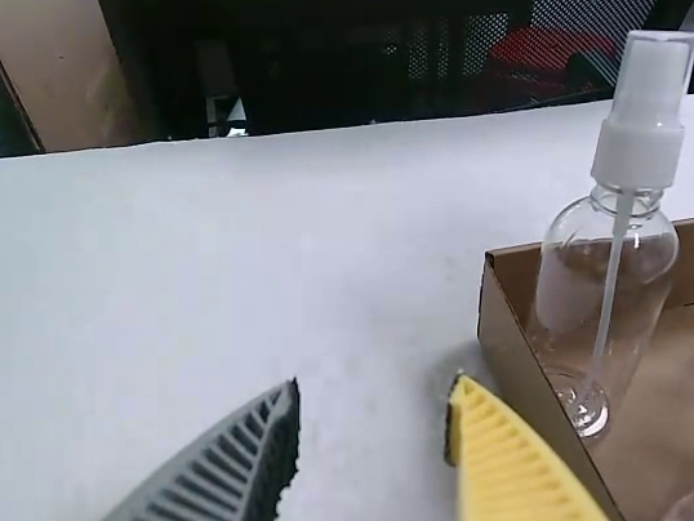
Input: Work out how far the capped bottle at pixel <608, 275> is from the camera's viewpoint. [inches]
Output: Roughly 7.2 in.
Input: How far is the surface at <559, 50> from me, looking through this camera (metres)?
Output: 0.660 m or so.
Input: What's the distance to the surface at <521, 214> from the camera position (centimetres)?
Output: Its depth is about 36.5 cm.
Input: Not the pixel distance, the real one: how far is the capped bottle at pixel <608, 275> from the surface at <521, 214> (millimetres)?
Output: Close to 187 mm.
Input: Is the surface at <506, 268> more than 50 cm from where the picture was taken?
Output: no
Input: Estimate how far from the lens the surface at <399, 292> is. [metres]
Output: I'd estimate 0.318 m.
